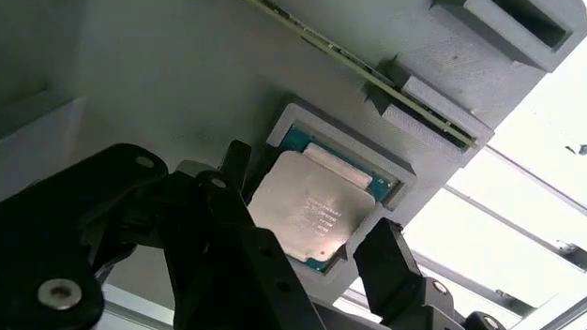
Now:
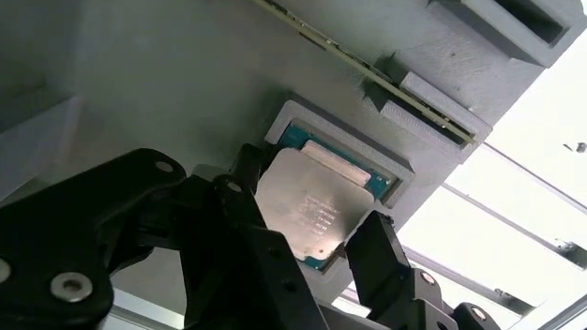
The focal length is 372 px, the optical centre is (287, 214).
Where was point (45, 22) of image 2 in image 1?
[48, 25]
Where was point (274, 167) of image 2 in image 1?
[275, 169]
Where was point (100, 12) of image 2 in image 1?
[103, 15]
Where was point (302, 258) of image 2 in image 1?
[303, 259]
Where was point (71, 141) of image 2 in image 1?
[74, 143]
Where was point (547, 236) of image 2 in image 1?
[548, 238]
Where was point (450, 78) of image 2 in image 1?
[452, 81]
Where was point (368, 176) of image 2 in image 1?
[370, 179]
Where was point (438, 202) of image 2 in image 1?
[439, 204]
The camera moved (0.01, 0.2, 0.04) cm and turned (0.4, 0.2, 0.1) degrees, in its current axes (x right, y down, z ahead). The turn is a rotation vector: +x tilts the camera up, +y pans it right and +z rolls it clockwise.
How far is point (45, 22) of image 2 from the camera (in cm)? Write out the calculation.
Same point in image 1: (48, 25)
Lens distortion: small
Corrected for the turn = (48, 25) rotated by (-0.4, -0.2, -0.1) degrees = (47, 28)
Shift in y = 28 - 22 = 6 px, too small to triangulate
Estimated depth ≈ 12.7 cm
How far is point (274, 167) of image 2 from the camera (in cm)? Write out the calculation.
Same point in image 1: (275, 169)
Lens distortion: small
Corrected for the turn = (275, 169) rotated by (-0.4, -0.2, -0.1) degrees = (274, 172)
Shift in y = 172 - 167 = 5 px, too small to triangulate
Estimated depth ≈ 13.7 cm
